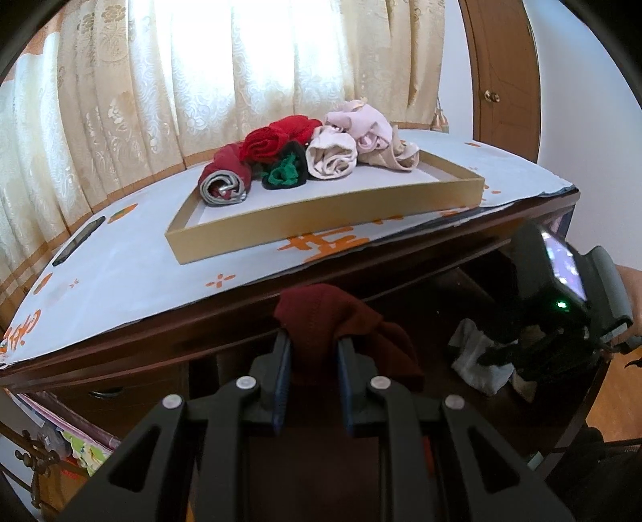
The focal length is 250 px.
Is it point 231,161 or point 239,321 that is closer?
point 239,321

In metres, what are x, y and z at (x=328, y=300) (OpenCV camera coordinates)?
(0.007, 0.012, 0.112)

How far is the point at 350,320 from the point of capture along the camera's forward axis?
4.38 inches

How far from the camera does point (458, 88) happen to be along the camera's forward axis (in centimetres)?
64.4

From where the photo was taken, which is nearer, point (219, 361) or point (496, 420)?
point (496, 420)

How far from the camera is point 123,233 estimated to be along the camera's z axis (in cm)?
27.1

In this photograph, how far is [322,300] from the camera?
0.11 m

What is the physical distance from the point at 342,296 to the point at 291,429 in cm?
17.6

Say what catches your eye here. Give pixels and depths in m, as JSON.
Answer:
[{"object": "gold tray", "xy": [321, 225], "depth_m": 0.186}, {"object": "white paper sheet", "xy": [120, 277], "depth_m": 0.179}]

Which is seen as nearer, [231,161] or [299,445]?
[299,445]

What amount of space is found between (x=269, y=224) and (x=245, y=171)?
0.452 feet

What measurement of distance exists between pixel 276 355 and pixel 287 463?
17.0 centimetres

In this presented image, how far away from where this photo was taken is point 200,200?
26.4 centimetres

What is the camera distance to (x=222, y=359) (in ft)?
0.92

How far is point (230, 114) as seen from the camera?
50.0 centimetres

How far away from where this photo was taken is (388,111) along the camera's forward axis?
0.61 metres

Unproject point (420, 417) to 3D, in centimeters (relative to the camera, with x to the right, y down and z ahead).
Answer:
(3.4, 4.5, 6.3)

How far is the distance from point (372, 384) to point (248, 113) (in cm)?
65.2
